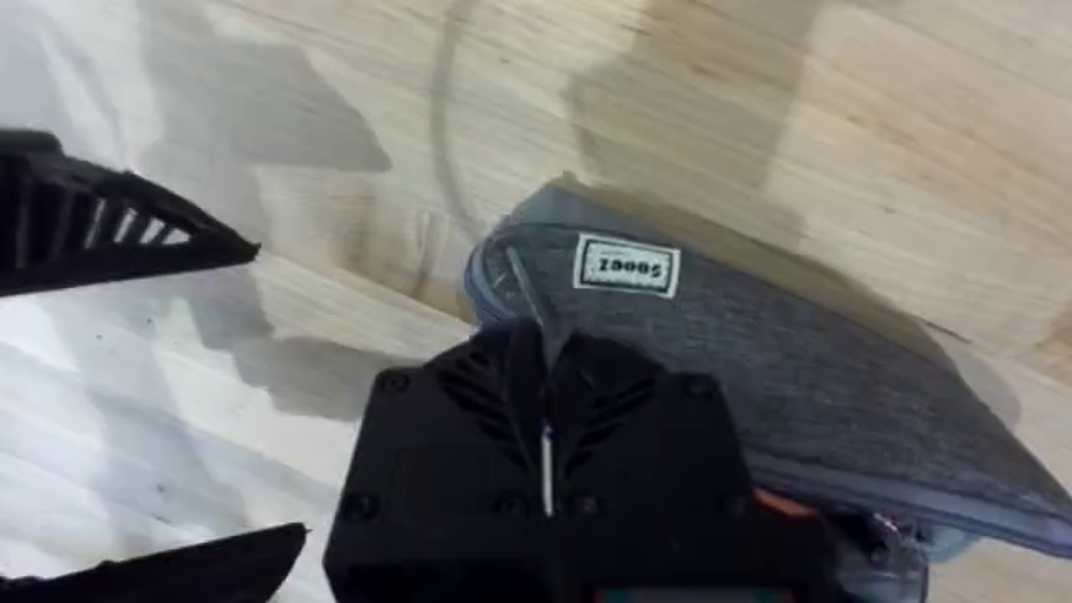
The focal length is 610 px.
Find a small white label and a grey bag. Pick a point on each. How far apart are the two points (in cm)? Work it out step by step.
Small white label: pixel (620, 265), depth ≈ 23.0 cm
Grey bag: pixel (873, 436), depth ≈ 19.5 cm
Difference in the image plane ≈ 9.5 cm
Depth difference = 23.0 − 19.5 = 3.5 cm
Total distance = √(difference in the image plane² + depth difference²) = √(9.5² + 3.5²) = 10.1 cm
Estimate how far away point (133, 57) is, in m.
0.26
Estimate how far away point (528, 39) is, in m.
0.23
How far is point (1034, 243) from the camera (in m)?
0.23
